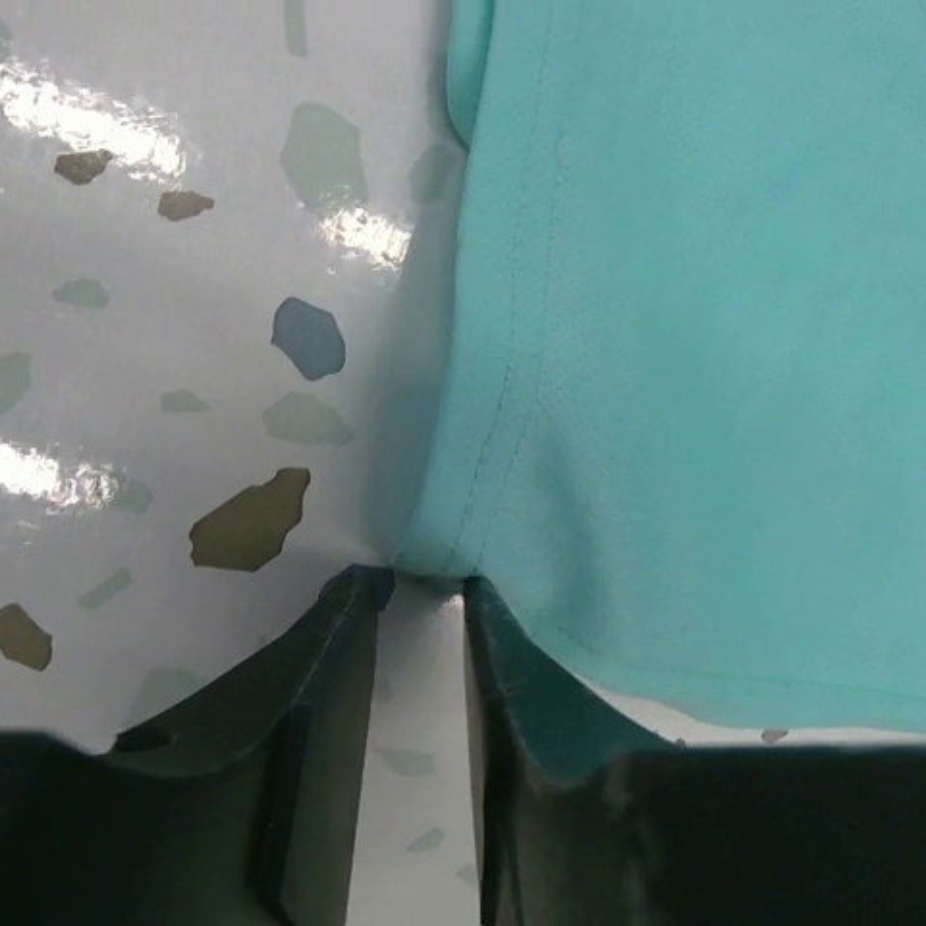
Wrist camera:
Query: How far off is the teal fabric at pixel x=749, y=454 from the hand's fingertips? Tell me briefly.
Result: About 8.3cm straight-line.
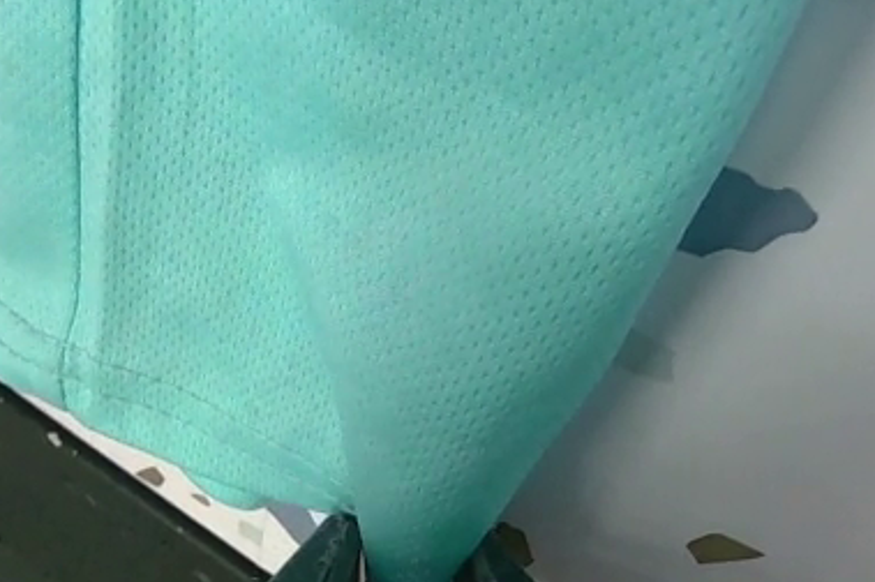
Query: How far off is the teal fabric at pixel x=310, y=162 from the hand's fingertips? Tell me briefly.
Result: About 6.4cm straight-line.
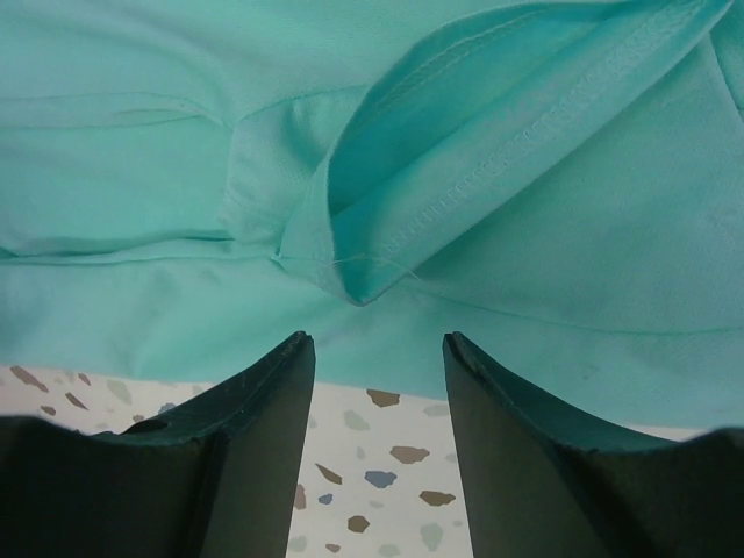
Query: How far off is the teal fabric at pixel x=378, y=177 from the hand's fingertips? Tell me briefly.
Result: About 6.5cm straight-line.
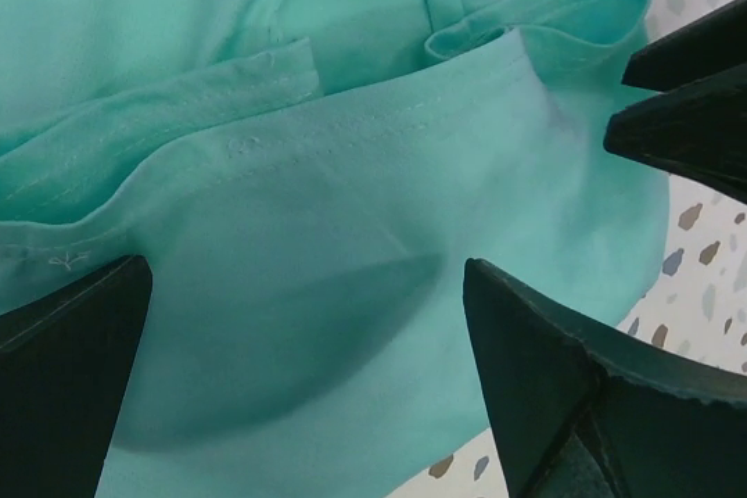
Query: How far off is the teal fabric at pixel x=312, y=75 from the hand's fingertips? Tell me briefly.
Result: About 5.5cm straight-line.
